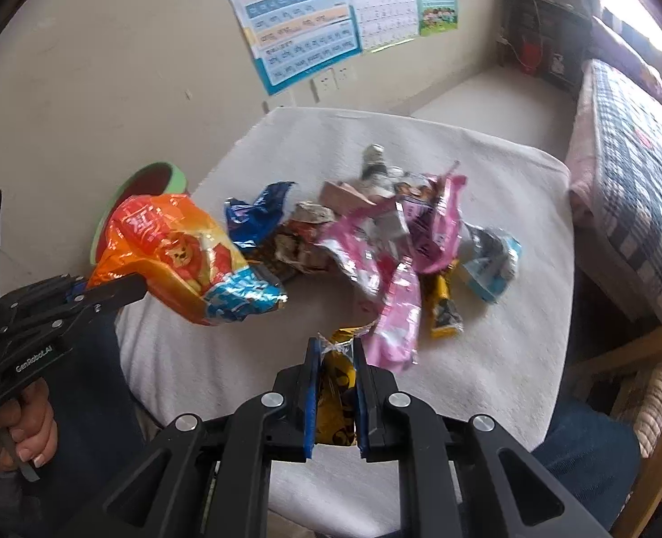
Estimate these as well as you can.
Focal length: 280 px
Need depth of the blue wrapper at <256, 211> from the camera. In inches, please.
=> 11.8
Is the spot at pixel <546, 312> or is the small yellow wrapper at <337, 395> the farther one from the camera?
=> spot at pixel <546, 312>
Say the depth of the spot at pixel <428, 435>. In inches, please.
=> 2.3
